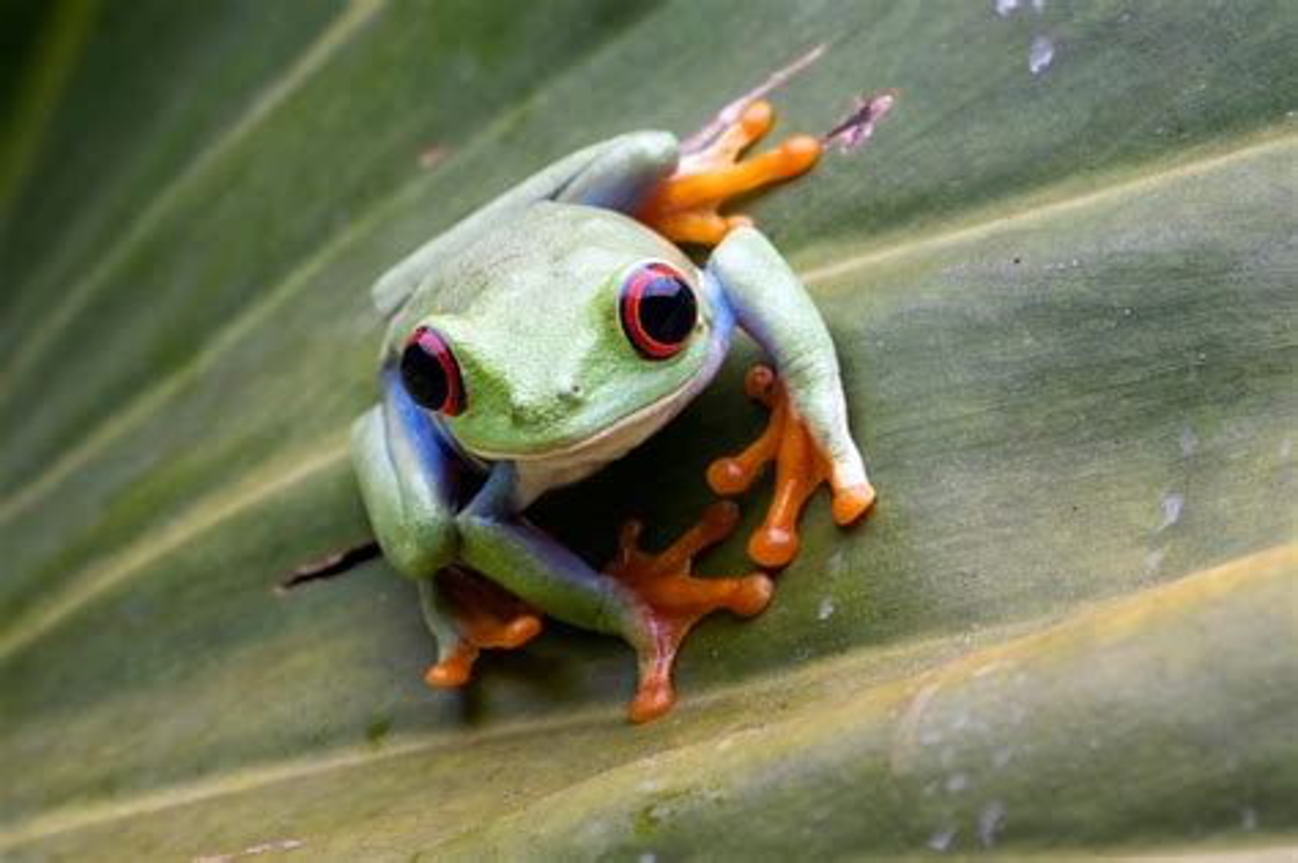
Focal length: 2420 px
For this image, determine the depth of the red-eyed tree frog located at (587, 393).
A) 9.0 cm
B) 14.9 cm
B)
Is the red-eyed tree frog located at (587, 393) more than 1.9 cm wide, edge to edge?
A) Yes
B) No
A)
